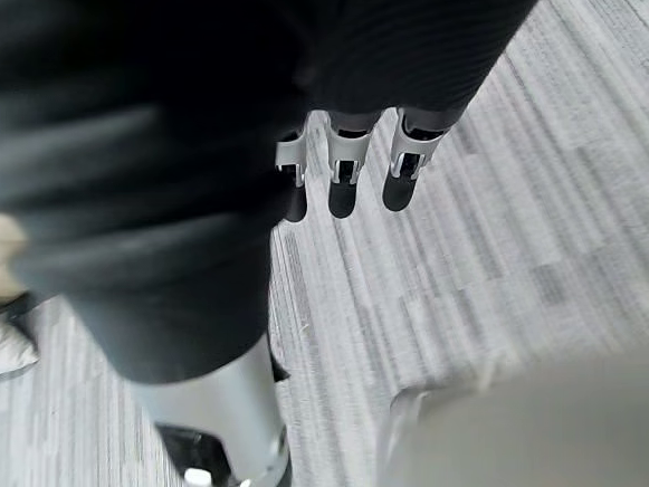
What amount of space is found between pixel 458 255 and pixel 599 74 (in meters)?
0.37

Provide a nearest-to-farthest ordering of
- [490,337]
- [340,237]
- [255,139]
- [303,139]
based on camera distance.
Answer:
[255,139] < [303,139] < [490,337] < [340,237]

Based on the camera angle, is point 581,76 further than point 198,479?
Yes

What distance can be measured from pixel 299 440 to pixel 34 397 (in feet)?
3.98

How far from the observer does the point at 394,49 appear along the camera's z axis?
0.07 meters

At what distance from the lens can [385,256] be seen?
653 mm

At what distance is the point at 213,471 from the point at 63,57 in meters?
0.07

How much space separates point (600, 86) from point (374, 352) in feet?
1.90

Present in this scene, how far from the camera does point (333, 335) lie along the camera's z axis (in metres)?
0.68

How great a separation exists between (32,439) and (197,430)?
1677 millimetres

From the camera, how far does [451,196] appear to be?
2.032 ft

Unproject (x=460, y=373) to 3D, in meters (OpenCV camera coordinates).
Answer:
(0.219, 0.210, 0.543)

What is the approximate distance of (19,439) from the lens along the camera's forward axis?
48.34 inches

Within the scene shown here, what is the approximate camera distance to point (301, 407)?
2.222 feet

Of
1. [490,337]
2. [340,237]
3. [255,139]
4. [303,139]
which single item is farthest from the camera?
[340,237]

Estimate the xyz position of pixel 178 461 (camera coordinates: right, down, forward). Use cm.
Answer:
(-2.8, 4.2, 6.3)

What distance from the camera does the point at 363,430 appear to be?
0.60m

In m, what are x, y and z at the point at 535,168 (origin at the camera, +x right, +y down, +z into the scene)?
(0.348, -0.124, 0.568)

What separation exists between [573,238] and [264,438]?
597 millimetres

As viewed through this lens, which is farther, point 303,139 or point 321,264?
point 321,264

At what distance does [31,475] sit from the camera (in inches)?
44.82

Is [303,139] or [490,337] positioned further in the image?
[490,337]

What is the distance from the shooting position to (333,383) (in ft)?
2.14
